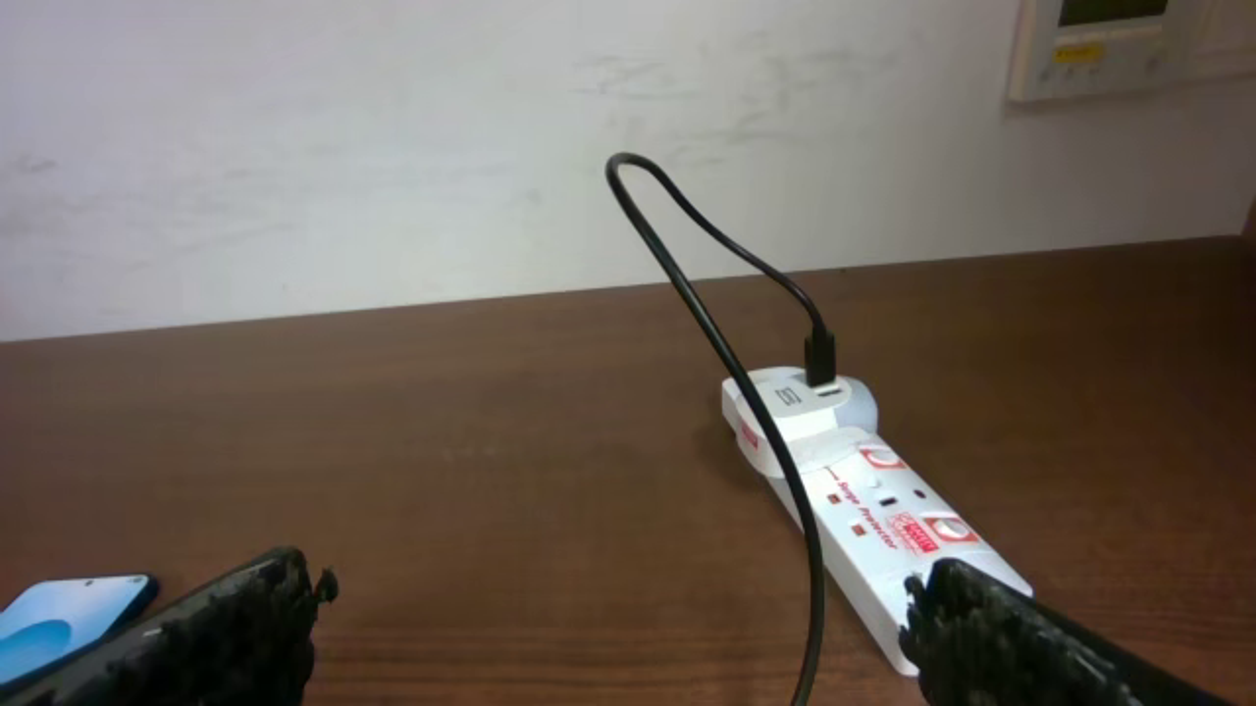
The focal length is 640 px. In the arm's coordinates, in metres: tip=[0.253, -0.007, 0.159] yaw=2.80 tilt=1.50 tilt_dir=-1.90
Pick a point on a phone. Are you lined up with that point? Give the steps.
Phone: pixel (63, 614)
Going straight down, the gripper lands: below the image
Error right in the image ≈ -0.299 m
Error up in the image ≈ 0.145 m
Image right, in the arm's axes = (cos(yaw), sin(yaw)) = (cos(2.80), sin(2.80)) = (-0.942, 0.335)
Image up, in the arm's axes = (-sin(yaw), cos(yaw)) = (-0.335, -0.942)
Move = error right * image right + error up * image up = -0.299 * (-0.942, 0.335) + 0.145 * (-0.335, -0.942) = (0.233, -0.237) m
New position = tip + move = (0.253, -0.007) + (0.233, -0.237) = (0.486, -0.244) m
Length of the move = sqrt(0.233^2 + (-0.237)^2) = 0.332 m
Lined up (within 0.02 m)? 0.332 >= 0.02, so no
